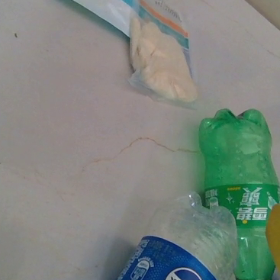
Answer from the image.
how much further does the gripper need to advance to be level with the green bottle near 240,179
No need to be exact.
Approximately 12 centimeters

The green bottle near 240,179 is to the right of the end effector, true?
Yep

